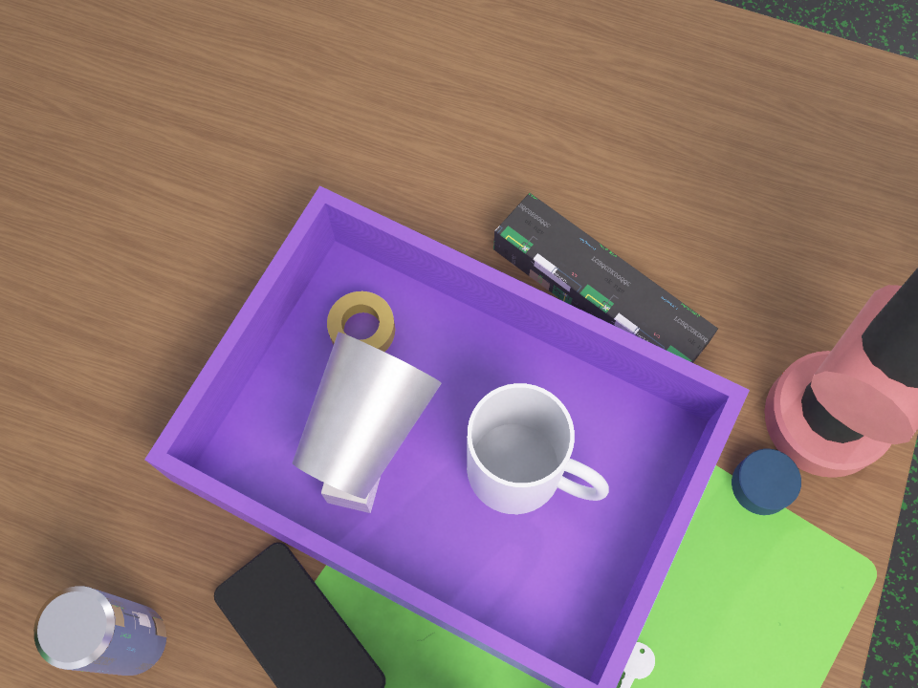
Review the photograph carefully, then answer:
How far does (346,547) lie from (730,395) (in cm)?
32.2

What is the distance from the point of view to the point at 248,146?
94.3 centimetres

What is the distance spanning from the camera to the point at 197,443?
0.819 meters

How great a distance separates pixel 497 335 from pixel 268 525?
0.255 metres

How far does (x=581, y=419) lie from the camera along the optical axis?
0.850 m

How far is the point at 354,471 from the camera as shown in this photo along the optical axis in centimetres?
73.6

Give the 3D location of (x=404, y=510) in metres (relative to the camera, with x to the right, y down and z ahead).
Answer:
(-0.044, 0.134, 0.825)

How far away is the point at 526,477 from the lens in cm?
83.0

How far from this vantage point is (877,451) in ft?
2.651

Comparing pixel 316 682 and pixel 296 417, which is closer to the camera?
pixel 316 682

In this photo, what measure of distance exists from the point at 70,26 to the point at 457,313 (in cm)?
47.9

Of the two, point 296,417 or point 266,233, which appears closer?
point 296,417

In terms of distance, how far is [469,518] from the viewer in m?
0.823

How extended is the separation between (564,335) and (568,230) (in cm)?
9.5

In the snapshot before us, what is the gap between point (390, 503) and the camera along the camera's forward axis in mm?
827

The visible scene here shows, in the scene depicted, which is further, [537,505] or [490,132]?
[490,132]

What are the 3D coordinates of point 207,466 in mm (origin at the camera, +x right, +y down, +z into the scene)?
(-205, 101, 838)
